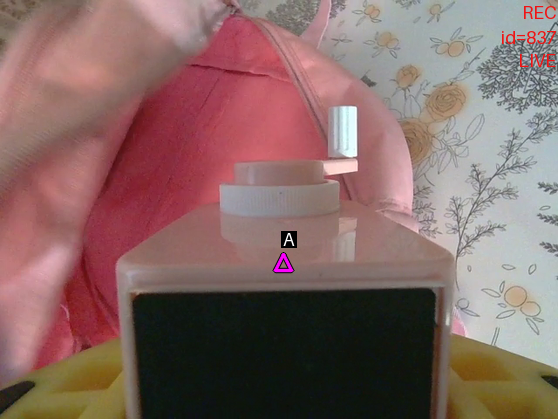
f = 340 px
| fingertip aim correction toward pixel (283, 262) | Left by 0.1 cm; up by 4.3 cm |
